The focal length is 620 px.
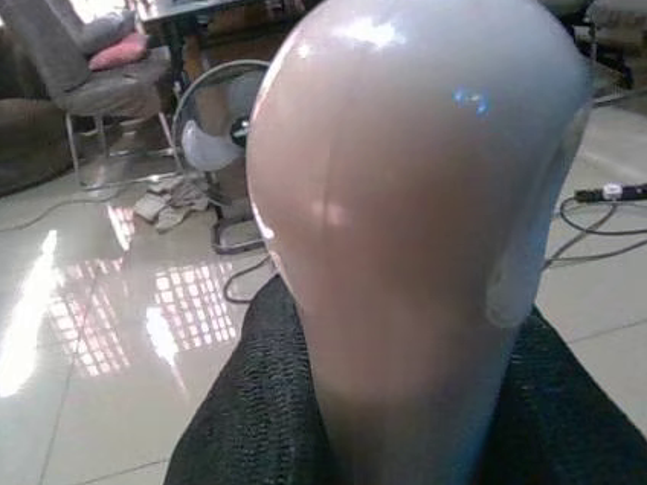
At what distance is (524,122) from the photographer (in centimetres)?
6.8

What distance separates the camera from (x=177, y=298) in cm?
163.9

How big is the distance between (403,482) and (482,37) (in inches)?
1.93

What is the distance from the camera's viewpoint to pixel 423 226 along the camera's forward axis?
6.9cm

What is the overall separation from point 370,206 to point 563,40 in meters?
0.03

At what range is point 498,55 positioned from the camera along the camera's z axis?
0.07 meters

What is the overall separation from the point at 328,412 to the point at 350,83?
0.116 ft

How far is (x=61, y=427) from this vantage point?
1.28 meters

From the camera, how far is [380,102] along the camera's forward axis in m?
0.07

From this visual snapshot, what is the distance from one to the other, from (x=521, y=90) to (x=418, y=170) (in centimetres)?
1.4

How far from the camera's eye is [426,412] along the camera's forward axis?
61 mm

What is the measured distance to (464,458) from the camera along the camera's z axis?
0.07m

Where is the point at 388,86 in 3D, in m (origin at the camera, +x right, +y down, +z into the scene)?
(0.007, -0.017, 0.067)

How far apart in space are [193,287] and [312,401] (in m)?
1.65

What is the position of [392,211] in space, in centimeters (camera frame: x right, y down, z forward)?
(0.8, -0.3, 6.8)

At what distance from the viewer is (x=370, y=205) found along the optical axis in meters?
0.07

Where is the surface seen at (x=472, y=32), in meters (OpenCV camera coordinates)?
(0.016, -0.023, 0.067)

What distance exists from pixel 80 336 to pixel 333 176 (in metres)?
1.64
